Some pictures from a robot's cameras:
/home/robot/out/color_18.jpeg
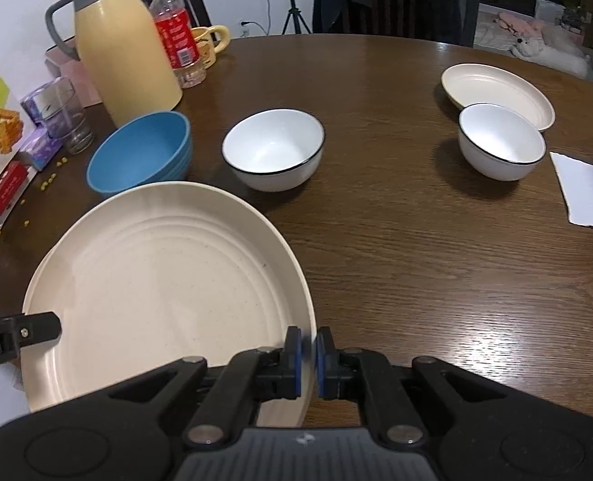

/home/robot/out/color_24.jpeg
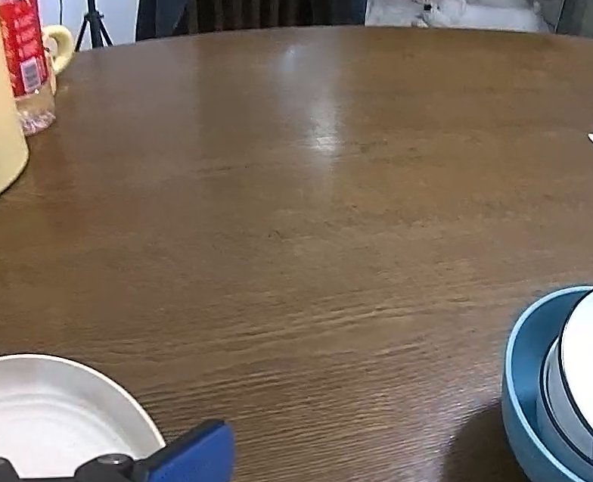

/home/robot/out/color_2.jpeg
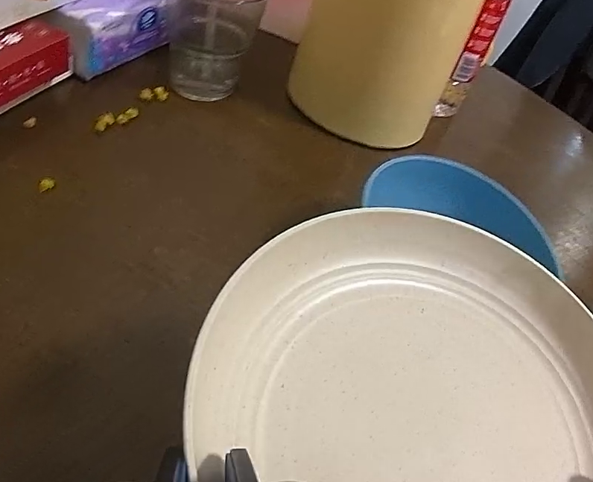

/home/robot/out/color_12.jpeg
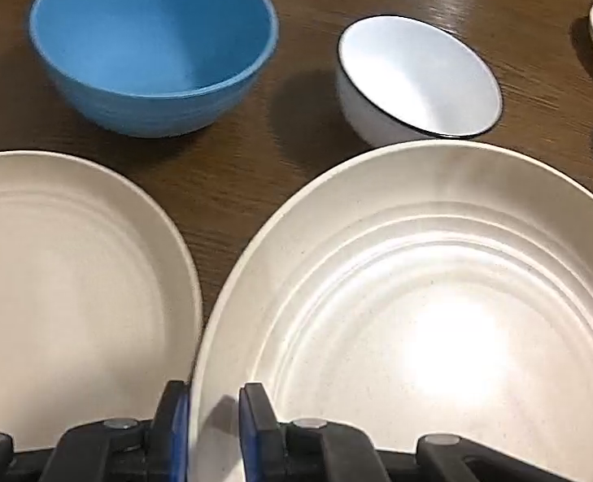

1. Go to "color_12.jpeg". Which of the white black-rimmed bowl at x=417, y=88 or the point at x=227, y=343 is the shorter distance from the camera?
point at x=227, y=343
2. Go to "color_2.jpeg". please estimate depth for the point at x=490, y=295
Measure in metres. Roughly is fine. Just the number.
0.24
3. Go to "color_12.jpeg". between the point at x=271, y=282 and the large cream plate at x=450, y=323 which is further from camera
large cream plate at x=450, y=323
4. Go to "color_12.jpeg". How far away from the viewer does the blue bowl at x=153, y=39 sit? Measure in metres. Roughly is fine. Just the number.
0.40
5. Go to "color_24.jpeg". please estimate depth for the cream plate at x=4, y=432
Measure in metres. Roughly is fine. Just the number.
0.29
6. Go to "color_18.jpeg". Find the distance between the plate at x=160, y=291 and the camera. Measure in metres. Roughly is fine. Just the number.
0.18
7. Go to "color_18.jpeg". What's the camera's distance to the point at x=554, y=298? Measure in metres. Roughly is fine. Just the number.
0.27
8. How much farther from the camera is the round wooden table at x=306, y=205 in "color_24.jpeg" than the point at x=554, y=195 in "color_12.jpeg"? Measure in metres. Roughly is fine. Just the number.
0.26
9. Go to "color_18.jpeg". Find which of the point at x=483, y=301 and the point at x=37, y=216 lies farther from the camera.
point at x=37, y=216
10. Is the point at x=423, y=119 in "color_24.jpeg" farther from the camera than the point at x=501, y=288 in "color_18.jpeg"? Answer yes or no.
Yes
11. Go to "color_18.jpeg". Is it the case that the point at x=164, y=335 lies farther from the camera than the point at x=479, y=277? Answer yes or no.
No
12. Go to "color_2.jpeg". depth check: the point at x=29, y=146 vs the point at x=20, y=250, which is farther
point at x=29, y=146
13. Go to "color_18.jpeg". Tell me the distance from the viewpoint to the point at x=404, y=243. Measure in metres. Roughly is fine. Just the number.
0.33
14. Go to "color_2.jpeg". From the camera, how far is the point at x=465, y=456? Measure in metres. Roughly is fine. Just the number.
0.19
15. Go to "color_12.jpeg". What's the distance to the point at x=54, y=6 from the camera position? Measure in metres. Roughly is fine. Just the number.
0.34
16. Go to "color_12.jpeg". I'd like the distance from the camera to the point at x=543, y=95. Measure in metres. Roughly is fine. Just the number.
0.50
